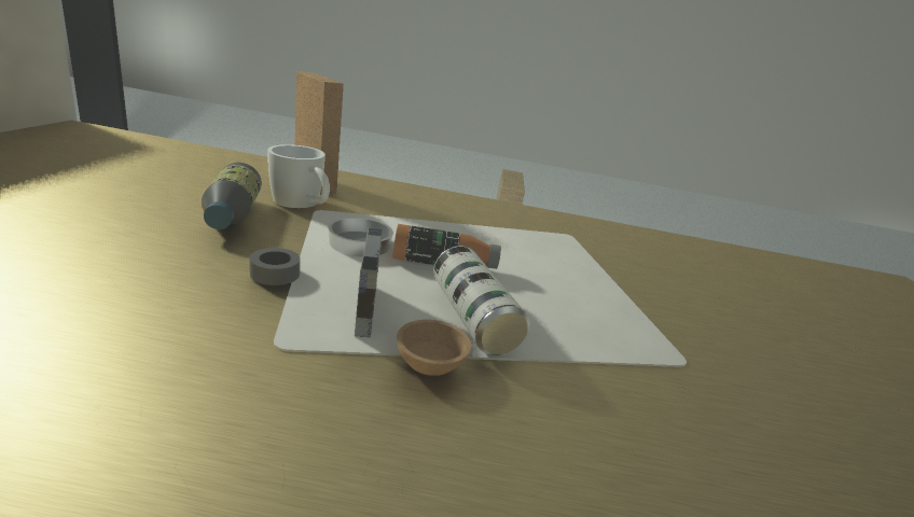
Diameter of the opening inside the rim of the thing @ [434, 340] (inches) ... 2.2 inches
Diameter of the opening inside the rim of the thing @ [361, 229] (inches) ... 2.9 inches
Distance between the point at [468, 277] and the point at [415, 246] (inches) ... 4.7 inches
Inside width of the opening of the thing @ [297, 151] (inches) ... 2.7 inches
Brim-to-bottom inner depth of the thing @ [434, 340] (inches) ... 0.6 inches
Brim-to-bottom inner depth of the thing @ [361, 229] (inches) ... 0.7 inches
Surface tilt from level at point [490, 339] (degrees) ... 90°
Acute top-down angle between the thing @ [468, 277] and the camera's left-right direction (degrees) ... 70°
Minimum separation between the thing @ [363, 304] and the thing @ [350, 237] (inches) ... 2.8 inches
